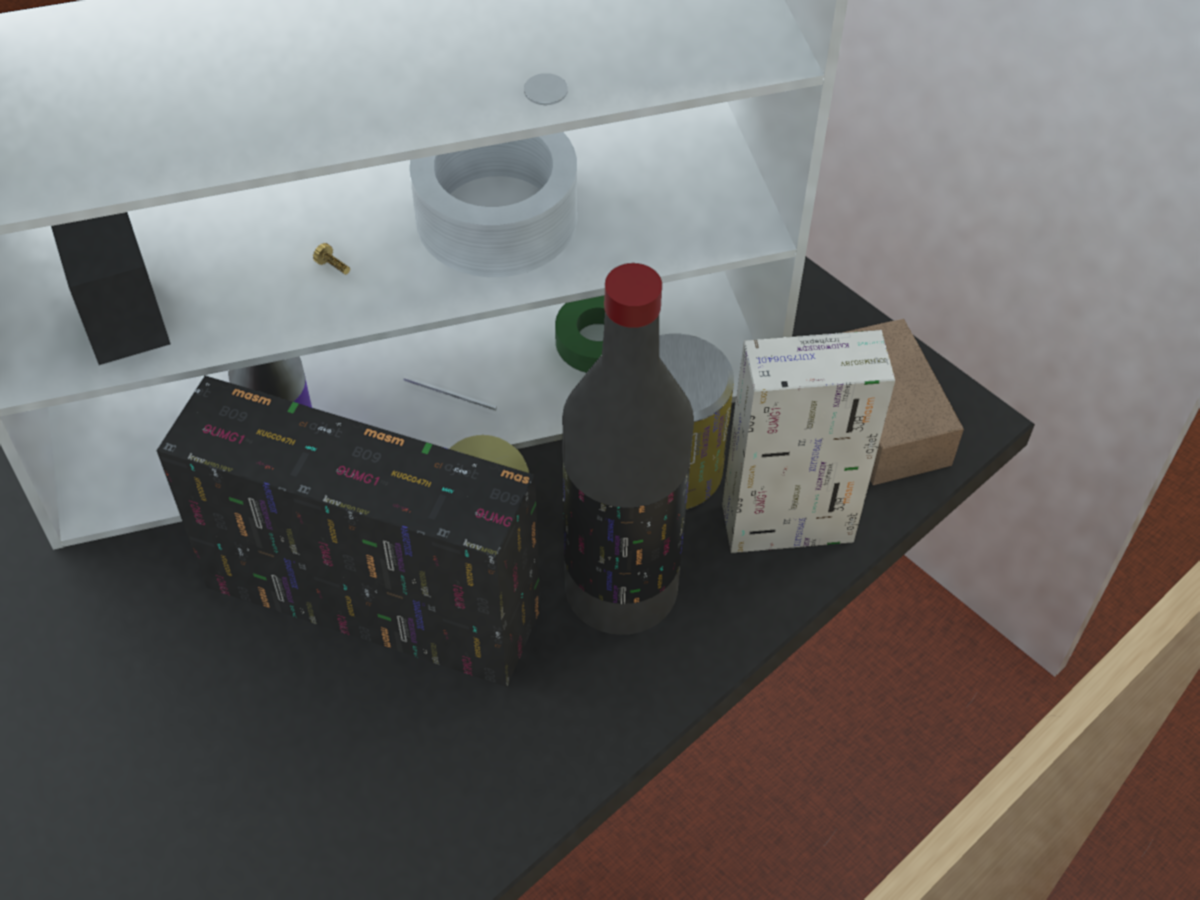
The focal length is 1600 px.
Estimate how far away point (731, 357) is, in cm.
117.7
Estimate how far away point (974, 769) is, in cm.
185.7
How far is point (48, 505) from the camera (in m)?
1.06
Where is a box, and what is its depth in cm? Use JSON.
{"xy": [804, 438], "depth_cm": 98.5}
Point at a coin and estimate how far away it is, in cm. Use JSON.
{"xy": [545, 89], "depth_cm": 91.1}
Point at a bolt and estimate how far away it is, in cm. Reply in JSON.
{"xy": [327, 256], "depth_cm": 102.1}
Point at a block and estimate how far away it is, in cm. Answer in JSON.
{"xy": [110, 286], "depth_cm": 93.4}
